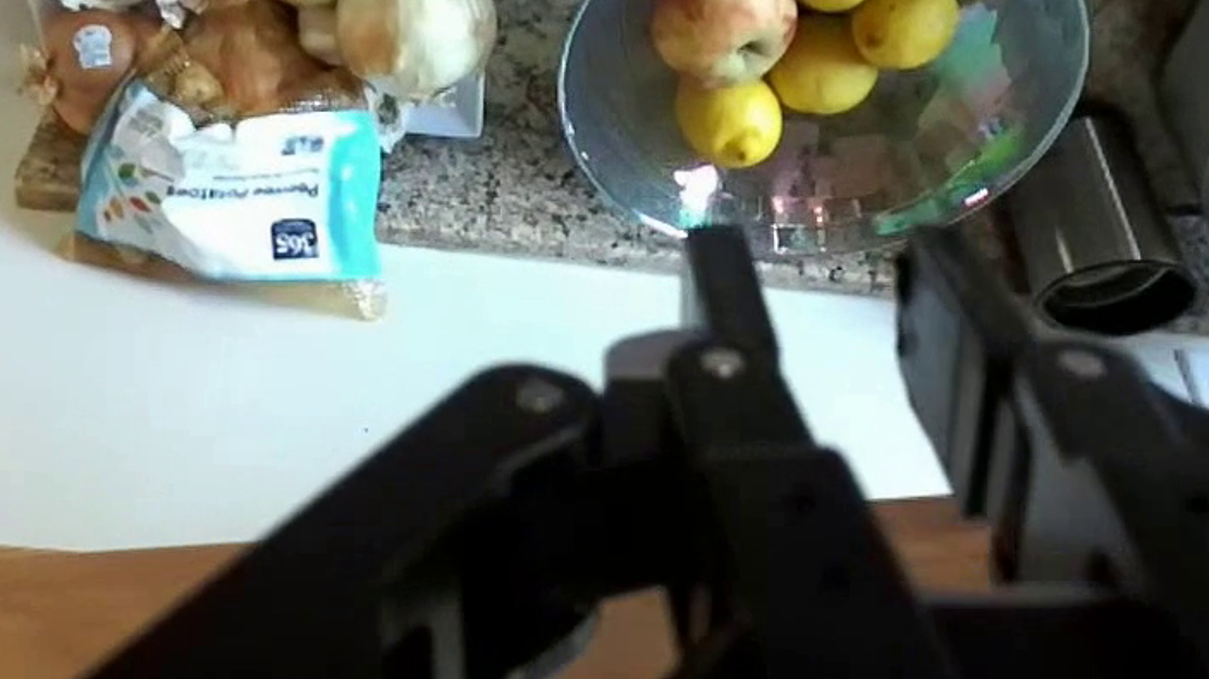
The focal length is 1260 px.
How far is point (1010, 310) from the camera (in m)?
0.143
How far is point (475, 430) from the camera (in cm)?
11.5
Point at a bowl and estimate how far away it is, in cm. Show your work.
Location: (888, 169)
Endpoints: (562, 69), (1087, 38)
Span in the image = √((1087 − 562)² + (69 − 38)²) = 526 px
True span ≈ 28.9 cm
Distance from the camera = focal length × true span ÷ span in the image = 1260 × 28.9 ÷ 526 = 69.2 cm
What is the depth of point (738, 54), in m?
0.722
